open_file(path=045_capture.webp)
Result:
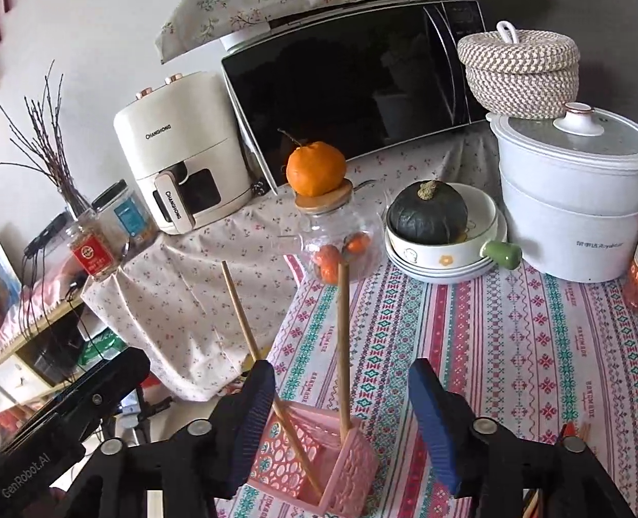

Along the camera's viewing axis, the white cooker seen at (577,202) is 24 centimetres out.
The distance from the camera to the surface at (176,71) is 63 centimetres.
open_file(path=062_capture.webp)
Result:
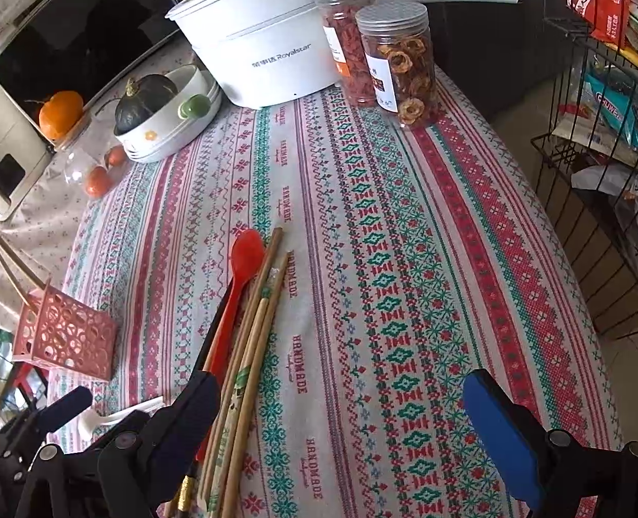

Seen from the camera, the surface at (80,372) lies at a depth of 22 centimetres.
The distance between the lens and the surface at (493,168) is 23 centimetres.
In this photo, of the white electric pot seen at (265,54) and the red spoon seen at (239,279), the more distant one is the white electric pot.
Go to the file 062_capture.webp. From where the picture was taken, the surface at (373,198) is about 25 centimetres away.
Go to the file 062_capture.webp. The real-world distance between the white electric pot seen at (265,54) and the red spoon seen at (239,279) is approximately 24 centimetres.
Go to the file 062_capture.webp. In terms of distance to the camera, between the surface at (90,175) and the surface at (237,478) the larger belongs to the surface at (90,175).
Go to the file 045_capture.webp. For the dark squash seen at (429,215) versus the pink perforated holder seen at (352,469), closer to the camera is the pink perforated holder.
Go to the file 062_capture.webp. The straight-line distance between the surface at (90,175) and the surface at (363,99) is 44 centimetres.
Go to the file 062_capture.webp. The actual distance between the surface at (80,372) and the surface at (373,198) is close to 31 centimetres.
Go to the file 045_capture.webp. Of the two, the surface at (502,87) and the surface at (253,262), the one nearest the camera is the surface at (502,87).
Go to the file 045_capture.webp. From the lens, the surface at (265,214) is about 59 centimetres away.
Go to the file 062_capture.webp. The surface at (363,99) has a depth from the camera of 31 centimetres.
